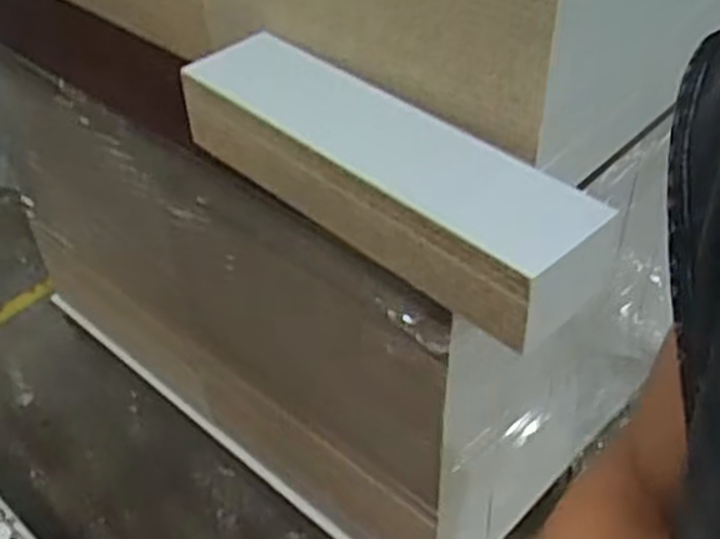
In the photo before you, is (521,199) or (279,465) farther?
(279,465)

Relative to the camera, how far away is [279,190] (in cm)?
103.2

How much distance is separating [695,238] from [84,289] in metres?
1.498

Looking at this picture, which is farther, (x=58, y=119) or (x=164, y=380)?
(x=164, y=380)

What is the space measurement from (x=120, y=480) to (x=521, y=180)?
44.52 inches

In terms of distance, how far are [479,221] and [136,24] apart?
69.9cm

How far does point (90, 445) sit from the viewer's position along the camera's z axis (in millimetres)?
1767

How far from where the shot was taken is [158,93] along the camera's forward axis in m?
1.316

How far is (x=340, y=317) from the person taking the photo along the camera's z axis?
107.3cm

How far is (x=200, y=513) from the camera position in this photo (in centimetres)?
164.0

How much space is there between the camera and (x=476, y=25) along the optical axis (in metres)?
0.901

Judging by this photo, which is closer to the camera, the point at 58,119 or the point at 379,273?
the point at 379,273

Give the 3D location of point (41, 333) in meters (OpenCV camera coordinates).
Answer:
(-0.710, 0.142, 1.962)

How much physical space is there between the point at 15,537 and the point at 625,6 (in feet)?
2.496

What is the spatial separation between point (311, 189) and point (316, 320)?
0.623 feet

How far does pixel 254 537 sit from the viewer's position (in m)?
1.610

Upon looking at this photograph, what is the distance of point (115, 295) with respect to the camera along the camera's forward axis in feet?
5.297

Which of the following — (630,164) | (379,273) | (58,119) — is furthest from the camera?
(58,119)

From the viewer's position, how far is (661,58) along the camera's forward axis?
102.4 cm

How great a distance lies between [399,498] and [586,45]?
0.660 m

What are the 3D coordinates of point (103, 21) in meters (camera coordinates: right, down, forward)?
(-0.386, -0.372, 1.330)

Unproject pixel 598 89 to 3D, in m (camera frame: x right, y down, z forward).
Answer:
(0.257, -0.195, 0.964)

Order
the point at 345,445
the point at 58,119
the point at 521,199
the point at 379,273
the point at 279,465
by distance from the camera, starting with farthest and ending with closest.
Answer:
the point at 279,465
the point at 58,119
the point at 345,445
the point at 379,273
the point at 521,199
